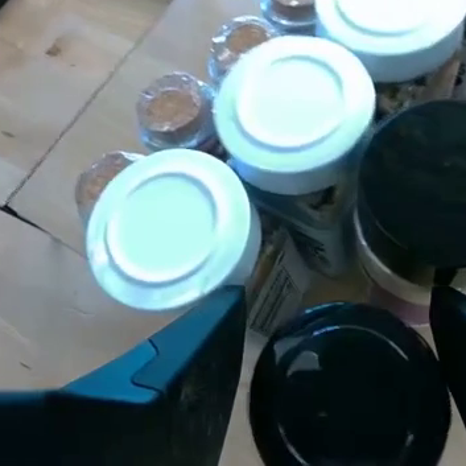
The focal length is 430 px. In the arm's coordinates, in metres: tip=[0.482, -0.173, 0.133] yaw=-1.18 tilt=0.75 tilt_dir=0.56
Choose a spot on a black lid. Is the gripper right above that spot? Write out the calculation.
Black lid: at (349, 388)
Spot straight below the gripper: (338, 301)
Error right in the picture: about 0.002 m
Error up in the picture: about -0.021 m
Picture right, in the arm's axes = (cos(yaw), sin(yaw)) = (cos(-1.18), sin(-1.18)) = (0.381, -0.925)
Picture up, in the arm's axes = (-sin(yaw), cos(yaw)) = (0.925, 0.381)
Move = error right * picture right + error up * picture up = 0.002 * (0.381, -0.925) + (-0.021) * (0.925, 0.381) = (-0.019, -0.010) m
New position = tip + move = (0.482, -0.173) + (-0.019, -0.010) = (0.463, -0.183) m
Length of the move = sqrt((-0.019)^2 + (-0.010)^2) = 0.021 m
Lined up (within 0.02 m)? 0.021 >= 0.02, so no
